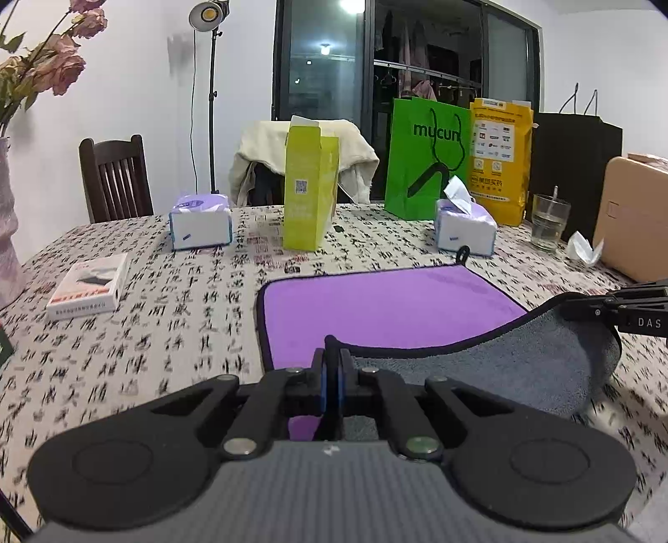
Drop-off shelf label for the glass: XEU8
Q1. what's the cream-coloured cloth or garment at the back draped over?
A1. It's draped over a chair behind the table.

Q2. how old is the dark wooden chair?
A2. Can't tell the chair's age from a photo.

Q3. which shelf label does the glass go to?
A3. XEU8

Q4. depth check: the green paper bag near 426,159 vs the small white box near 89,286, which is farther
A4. the green paper bag

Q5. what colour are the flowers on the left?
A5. dusty pink

